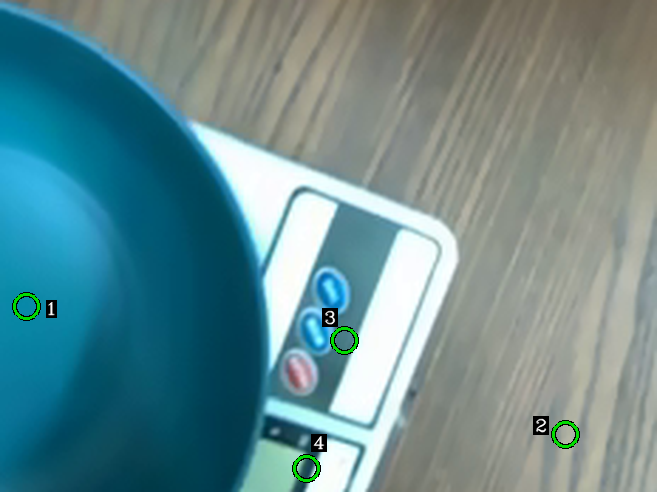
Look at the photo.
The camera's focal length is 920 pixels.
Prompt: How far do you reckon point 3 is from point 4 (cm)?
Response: roughly 4.4 centimetres

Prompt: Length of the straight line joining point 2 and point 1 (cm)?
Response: roughly 19.4 centimetres

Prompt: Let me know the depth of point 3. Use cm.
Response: roughly 30.8 centimetres

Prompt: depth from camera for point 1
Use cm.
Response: roughly 27.4 centimetres

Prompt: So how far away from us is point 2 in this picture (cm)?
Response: roughly 34.0 centimetres

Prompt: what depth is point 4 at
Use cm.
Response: roughly 31.1 centimetres

